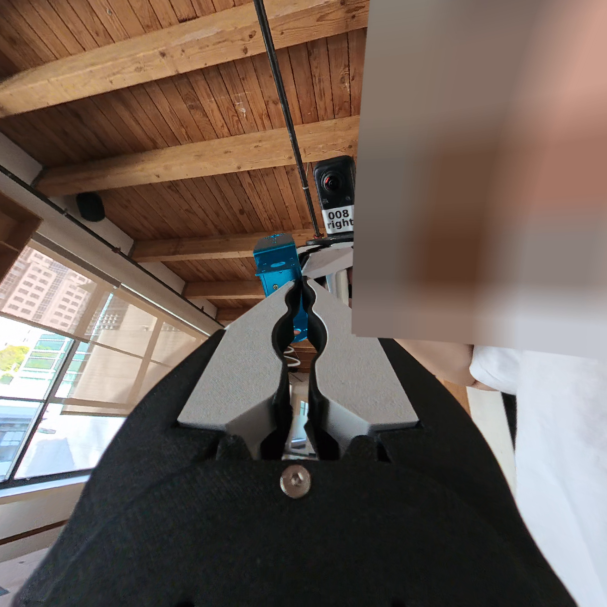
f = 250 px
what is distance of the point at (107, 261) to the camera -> Roughly 3.38 m from the viewpoint.
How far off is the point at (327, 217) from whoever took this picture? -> Depth: 0.30 m.
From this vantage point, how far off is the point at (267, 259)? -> I'd estimate 0.15 m.
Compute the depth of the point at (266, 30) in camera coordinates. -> Approximately 1.19 m.
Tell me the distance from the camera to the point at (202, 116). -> The depth is 2.11 m.
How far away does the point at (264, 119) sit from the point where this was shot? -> It's roughly 2.08 m from the lens.
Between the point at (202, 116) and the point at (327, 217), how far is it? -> Close to 2.46 m.
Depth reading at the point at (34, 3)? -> That's 1.59 m.
